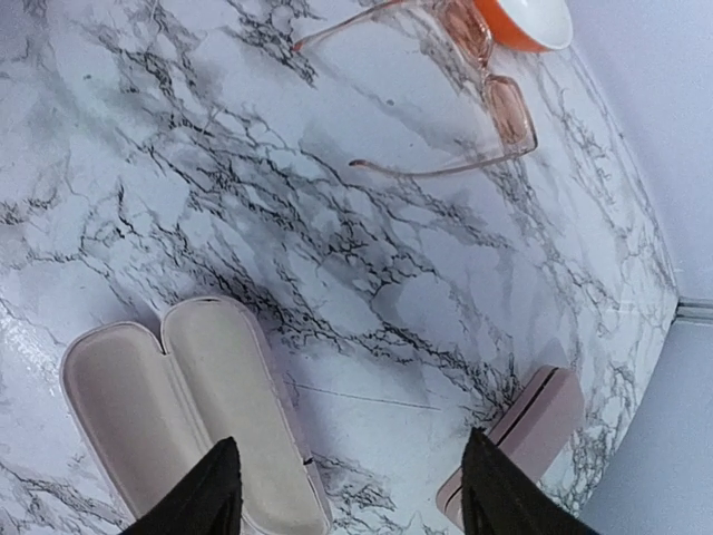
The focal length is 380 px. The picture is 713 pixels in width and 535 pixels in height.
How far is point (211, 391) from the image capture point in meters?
0.196

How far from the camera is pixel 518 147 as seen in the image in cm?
30.3

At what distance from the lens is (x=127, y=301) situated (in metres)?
0.187

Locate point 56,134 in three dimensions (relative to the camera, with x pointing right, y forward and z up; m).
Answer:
(-0.167, 0.168, 0.075)

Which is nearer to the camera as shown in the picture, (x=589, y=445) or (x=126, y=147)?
(x=126, y=147)

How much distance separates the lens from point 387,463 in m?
0.248

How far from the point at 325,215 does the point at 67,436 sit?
20.9 centimetres

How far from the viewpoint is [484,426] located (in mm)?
284

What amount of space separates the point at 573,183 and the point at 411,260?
0.704 feet

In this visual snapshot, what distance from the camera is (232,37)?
209mm

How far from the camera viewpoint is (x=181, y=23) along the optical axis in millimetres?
196

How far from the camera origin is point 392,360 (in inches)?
9.85

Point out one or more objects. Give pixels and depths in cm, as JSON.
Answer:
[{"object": "closed case", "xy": [519, 430], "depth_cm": 26.7}, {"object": "open case", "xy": [189, 412], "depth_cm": 19.3}]

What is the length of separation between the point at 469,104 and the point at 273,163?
0.170 m

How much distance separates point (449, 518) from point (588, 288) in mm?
261

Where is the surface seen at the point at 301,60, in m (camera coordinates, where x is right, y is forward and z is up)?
(-0.030, 0.227, 0.134)

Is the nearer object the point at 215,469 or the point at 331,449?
the point at 215,469

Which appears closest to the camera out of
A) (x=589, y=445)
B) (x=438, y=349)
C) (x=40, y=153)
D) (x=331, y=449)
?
(x=40, y=153)
